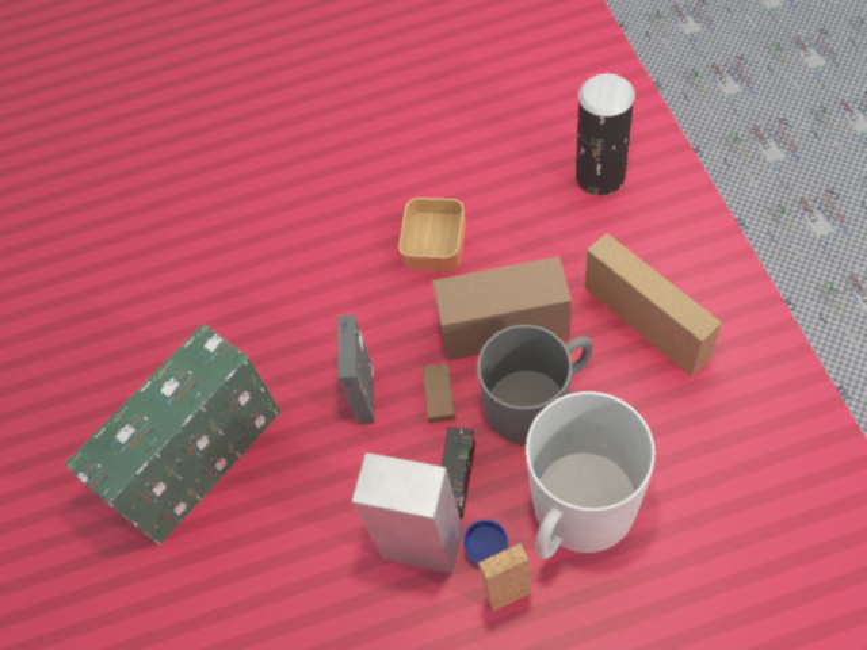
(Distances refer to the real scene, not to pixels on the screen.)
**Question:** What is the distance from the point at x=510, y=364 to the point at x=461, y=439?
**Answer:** 9.5 centimetres

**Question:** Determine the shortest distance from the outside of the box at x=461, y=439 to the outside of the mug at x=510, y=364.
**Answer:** 2.0 centimetres

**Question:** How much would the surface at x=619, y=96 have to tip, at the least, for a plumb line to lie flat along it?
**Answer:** 89°

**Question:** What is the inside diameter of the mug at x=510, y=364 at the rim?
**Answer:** 7.8 centimetres

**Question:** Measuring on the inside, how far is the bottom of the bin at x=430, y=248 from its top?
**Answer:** 2.4 centimetres

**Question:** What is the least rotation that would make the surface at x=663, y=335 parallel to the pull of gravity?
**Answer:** 0°

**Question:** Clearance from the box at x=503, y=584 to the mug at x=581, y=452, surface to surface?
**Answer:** 1.3 centimetres

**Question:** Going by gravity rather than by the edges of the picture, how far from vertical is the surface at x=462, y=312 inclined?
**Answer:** 90°

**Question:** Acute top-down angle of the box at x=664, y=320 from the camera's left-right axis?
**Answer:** 48°

